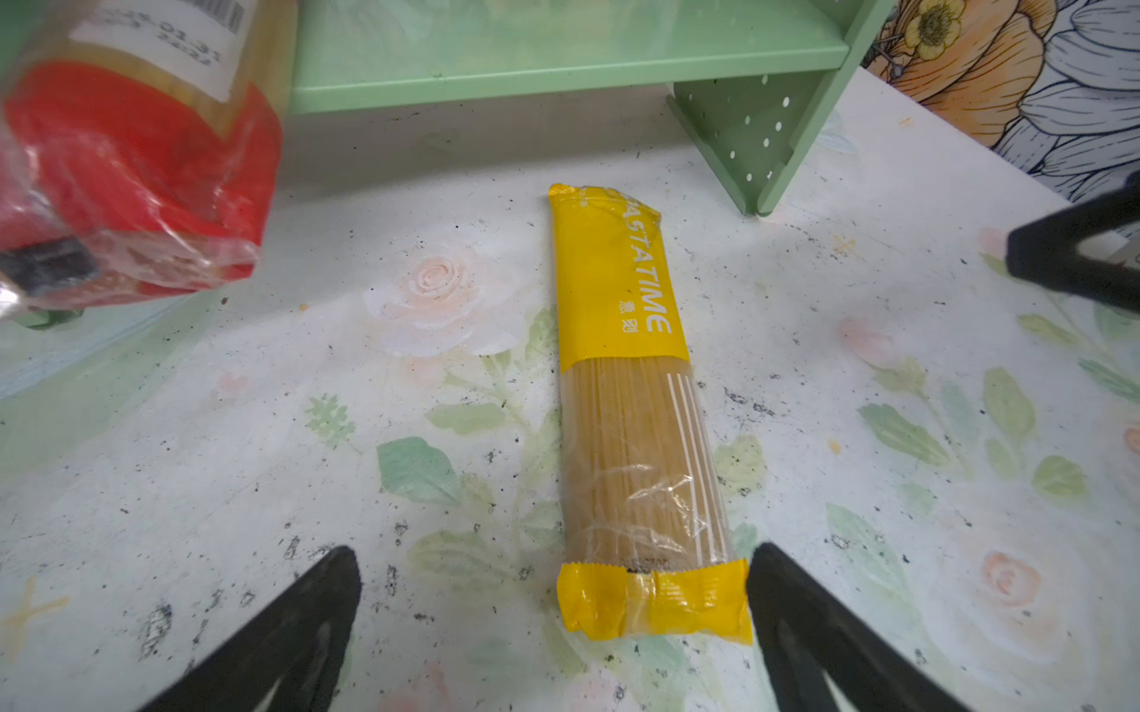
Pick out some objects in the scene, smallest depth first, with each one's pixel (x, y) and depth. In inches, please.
yellow pasta package: [141, 140]; 4.0 in
yellow pasta package: [650, 551]; 6.8 in
green metal shelf: [327, 69]; 7.2 in

